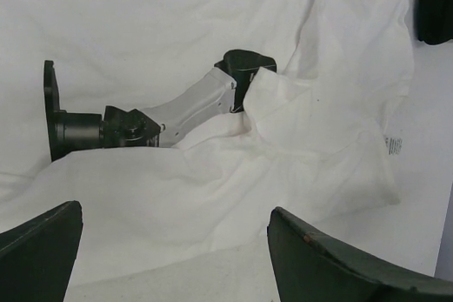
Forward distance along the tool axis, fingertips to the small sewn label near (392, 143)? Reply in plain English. The approach depth from the fingertips to the small sewn label near (392, 143) is about 23.9 centimeters.
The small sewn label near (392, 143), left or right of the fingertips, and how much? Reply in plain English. Centering the tool tip on the small sewn label near (392, 143) calls for a sideways translation of 27.8 centimeters to the right.
